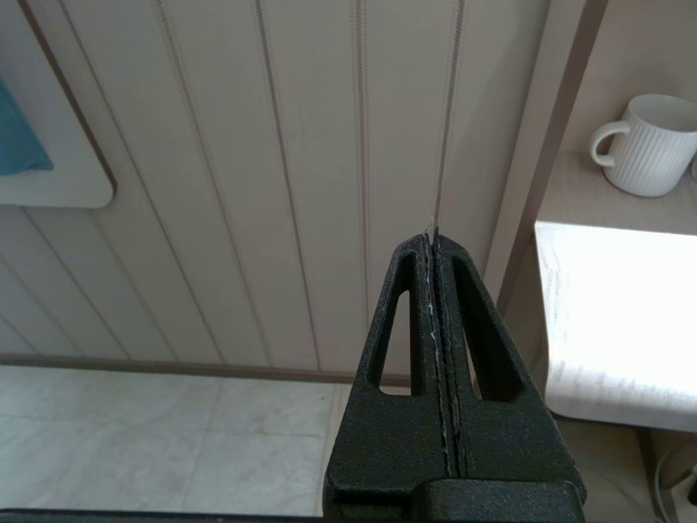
> Give me the range from the camera to the point at (287, 499). Give it in m. Tell me briefly.
Maybe 0.934 m.
> Let me know the depth of the point at (544, 128). Give it in m. Answer in a sentence.
Its depth is about 0.420 m.
> In three-dimensional space, how far apart are the point at (579, 297) and the point at (143, 126)? Give it in m. Tell me briefly.
About 0.597 m apart.
> The point at (579, 297) or the point at (305, 37), which one's closer? Answer in a sentence.
The point at (579, 297) is nearer the lens.
> How far away from the viewer does the point at (87, 168) sit? Give it in m. Tell me briefly.
0.717 m, roughly.
> I'm trying to tell which is farther from the camera, the point at (143, 126) or the point at (76, 213). Tell me briefly.
Farther: the point at (76, 213)
